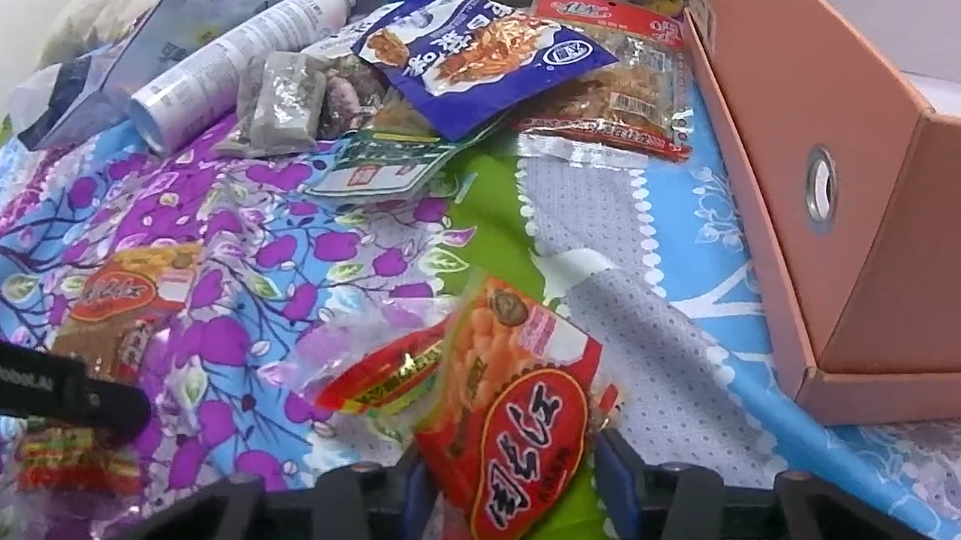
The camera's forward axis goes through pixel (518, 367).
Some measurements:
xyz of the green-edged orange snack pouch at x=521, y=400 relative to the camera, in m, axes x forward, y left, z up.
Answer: (0.140, -0.001, -0.023)
